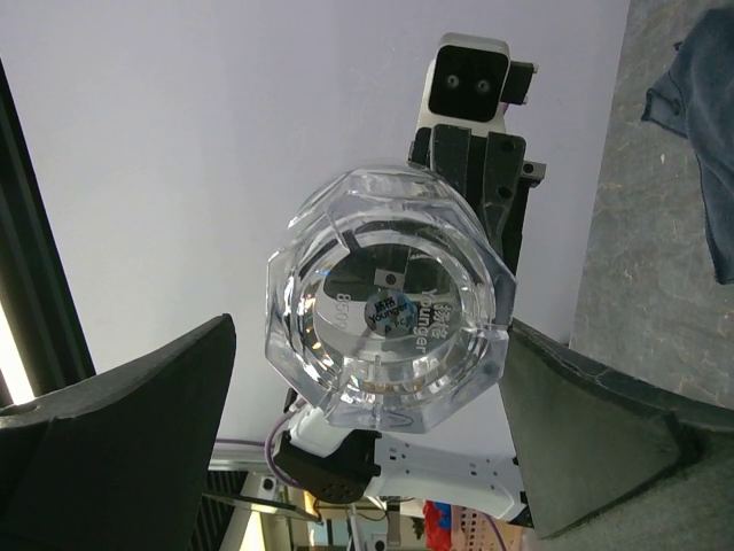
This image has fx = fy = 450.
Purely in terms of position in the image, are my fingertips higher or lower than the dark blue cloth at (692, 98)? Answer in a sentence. The fingertips are lower in the image.
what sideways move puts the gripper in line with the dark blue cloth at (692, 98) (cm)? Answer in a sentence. I need to move sideways to line up with the dark blue cloth at (692, 98), and the move is 29.6 centimeters to the right.
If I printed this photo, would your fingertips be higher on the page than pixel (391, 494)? Yes.
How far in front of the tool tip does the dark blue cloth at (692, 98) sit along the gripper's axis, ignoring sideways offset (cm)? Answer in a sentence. Counting only the direction the gripper points, the dark blue cloth at (692, 98) is ahead of the jaw tips by 29.5 centimeters.
